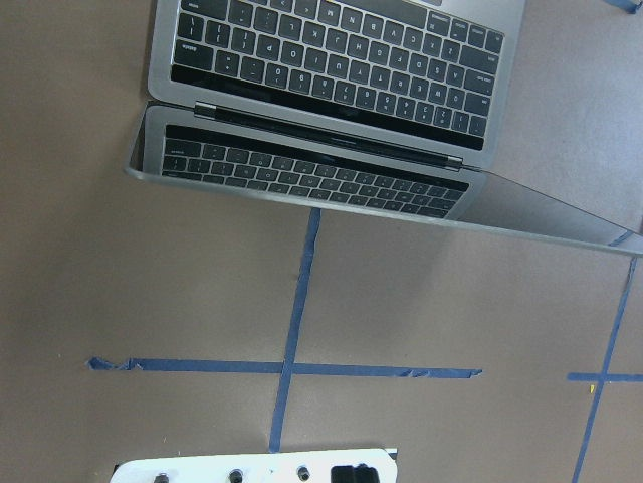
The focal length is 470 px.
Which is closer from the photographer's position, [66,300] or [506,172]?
[66,300]

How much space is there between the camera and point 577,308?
51.9 centimetres

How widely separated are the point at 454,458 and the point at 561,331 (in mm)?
181

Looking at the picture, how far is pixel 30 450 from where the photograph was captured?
13.78 inches

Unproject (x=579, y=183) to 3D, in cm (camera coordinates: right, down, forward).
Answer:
(26.9, -6.3, 48.9)

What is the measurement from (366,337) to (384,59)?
0.243 meters

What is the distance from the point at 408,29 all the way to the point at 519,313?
30.4 cm

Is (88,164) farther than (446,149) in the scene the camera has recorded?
No

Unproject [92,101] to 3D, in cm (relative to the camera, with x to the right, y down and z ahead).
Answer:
(-15.9, -10.0, 32.5)

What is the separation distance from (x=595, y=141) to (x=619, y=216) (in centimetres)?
9.4

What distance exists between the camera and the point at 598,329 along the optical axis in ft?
1.761

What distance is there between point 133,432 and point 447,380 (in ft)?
0.972

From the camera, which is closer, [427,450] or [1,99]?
[1,99]

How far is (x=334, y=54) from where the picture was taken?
1.207 ft

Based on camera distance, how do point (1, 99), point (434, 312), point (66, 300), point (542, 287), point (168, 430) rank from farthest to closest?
point (542, 287)
point (434, 312)
point (168, 430)
point (66, 300)
point (1, 99)

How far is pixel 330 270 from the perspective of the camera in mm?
409

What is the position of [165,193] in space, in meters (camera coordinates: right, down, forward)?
(-0.118, -0.038, 0.352)

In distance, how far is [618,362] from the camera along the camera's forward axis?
55.9 cm

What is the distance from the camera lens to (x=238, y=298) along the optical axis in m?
0.385

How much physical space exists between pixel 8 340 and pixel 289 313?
0.209 meters

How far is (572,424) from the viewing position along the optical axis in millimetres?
549

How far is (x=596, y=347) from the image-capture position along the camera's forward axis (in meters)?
0.540

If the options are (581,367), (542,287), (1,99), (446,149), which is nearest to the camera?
(1,99)
